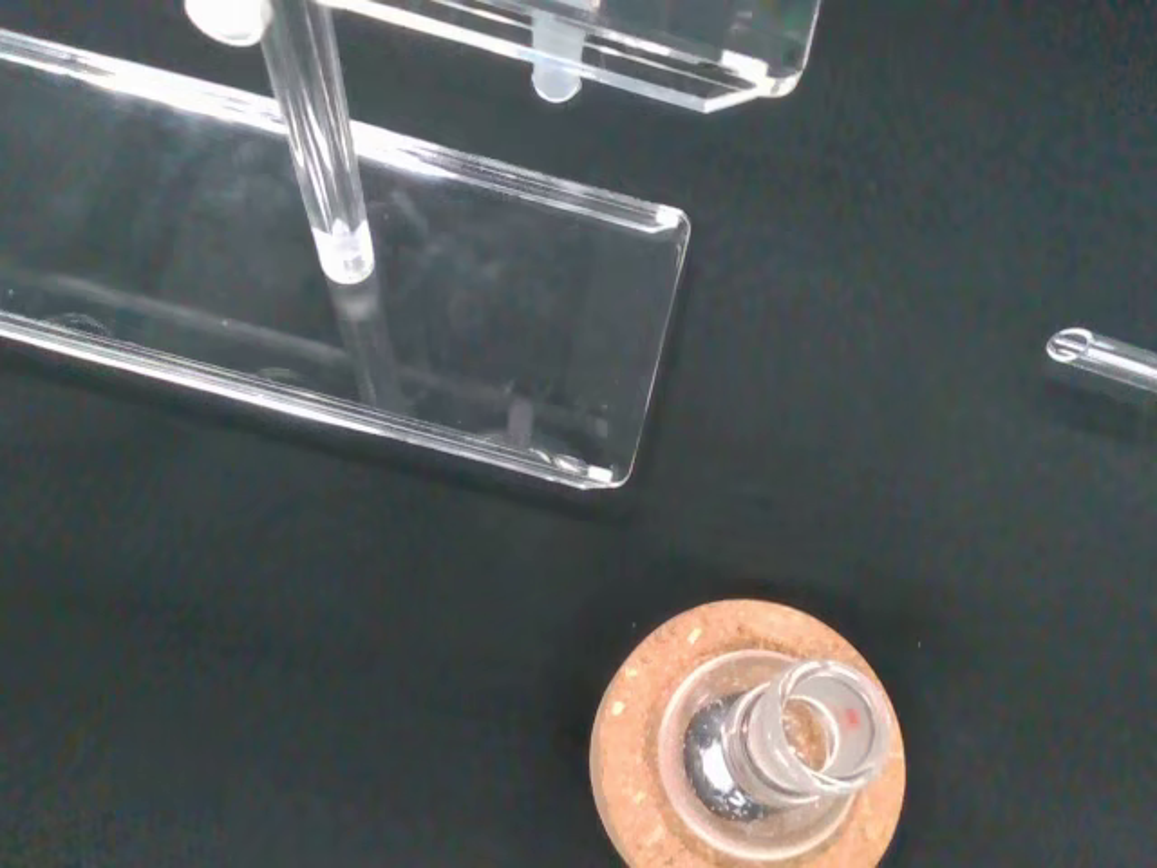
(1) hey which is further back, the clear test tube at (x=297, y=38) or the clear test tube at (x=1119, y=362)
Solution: The clear test tube at (x=1119, y=362).
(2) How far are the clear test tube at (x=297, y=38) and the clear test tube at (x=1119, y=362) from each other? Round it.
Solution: 10 inches.
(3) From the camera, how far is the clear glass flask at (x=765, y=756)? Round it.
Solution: 9 inches.
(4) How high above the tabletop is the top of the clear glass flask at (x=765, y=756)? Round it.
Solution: 3 inches.
